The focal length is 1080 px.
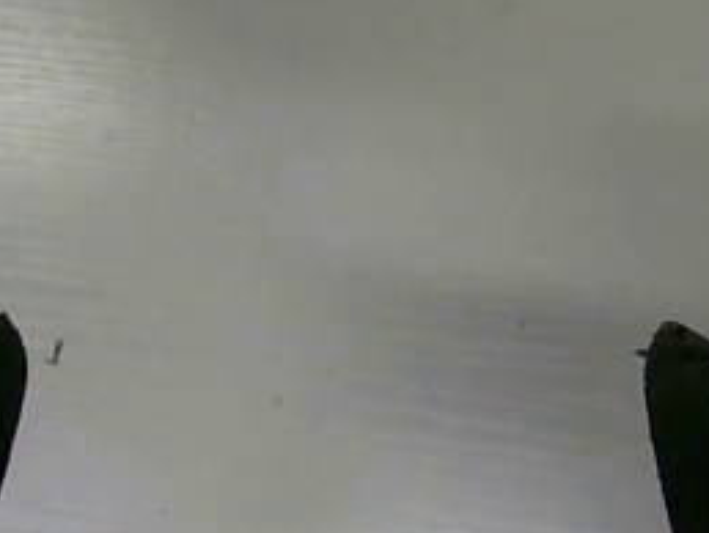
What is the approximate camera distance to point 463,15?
286mm

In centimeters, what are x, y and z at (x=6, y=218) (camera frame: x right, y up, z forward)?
(-9.3, 1.3, 28.9)

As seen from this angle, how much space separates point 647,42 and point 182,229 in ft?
0.444

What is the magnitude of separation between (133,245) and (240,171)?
35 mm

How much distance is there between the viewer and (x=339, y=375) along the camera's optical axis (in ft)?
0.975

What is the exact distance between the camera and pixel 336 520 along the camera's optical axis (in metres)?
0.302

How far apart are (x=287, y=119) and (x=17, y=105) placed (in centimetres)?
7.1

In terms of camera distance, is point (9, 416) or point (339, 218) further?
point (339, 218)

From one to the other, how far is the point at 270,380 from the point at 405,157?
0.232 ft

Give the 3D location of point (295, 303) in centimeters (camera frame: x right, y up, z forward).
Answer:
(-1.6, -1.0, 29.4)

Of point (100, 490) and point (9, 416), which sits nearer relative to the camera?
point (9, 416)

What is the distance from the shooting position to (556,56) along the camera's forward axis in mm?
288

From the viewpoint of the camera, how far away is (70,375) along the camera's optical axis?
0.965ft

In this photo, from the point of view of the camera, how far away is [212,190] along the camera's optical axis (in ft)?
0.951

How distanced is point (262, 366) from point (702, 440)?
0.184 m

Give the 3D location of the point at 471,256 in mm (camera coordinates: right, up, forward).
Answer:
(32, 3, 294)

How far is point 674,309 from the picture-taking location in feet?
0.979

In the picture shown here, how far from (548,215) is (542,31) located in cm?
5.0

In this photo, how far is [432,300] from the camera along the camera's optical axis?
0.295 metres

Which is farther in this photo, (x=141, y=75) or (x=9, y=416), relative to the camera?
(x=141, y=75)

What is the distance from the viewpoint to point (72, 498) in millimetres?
298
